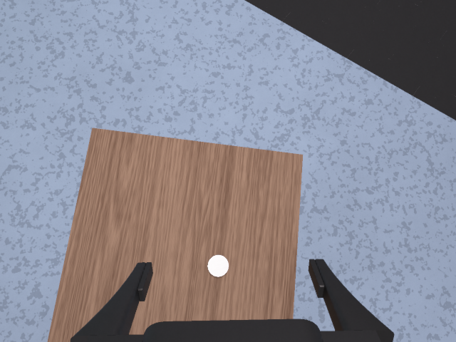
Operator: Where does the coin sit laterally compared with the fingertips?
Robot: left 10 millimetres
Operator: Is my end effector aligned on the spot at pixel x=126, y=244 inside 50 millimetres? (Y/N)
Robot: N
Operator: Which way to the spot at pixel x=407, y=139 from the tool tip, left or right?
Robot: right
